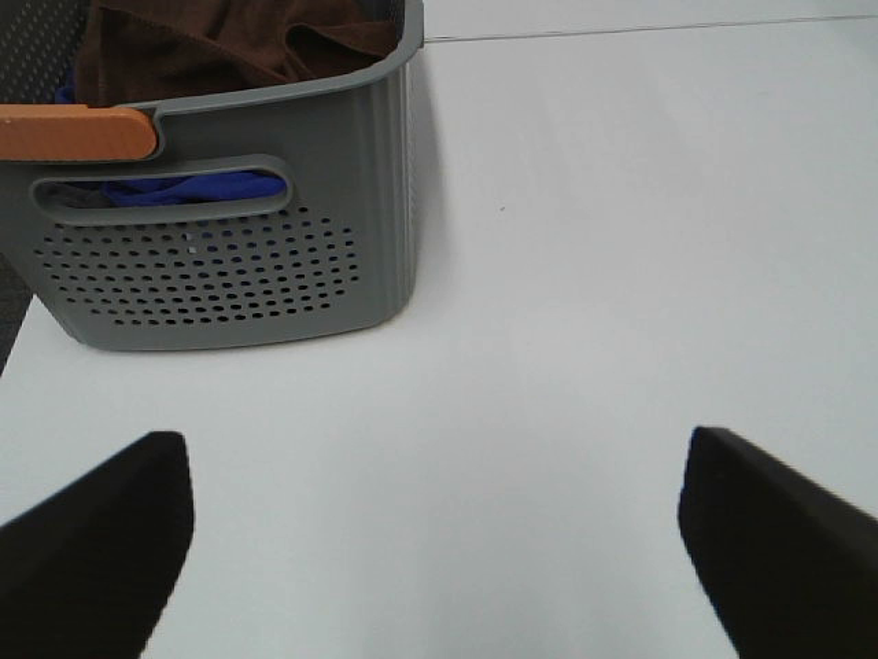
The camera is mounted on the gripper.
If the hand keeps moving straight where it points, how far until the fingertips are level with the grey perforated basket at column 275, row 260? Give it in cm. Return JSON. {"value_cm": 25.7}
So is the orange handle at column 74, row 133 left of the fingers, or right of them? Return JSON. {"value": "left"}
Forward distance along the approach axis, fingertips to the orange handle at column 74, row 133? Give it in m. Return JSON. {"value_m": 0.195}
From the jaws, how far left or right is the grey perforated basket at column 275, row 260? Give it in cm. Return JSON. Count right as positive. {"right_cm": -8.5}
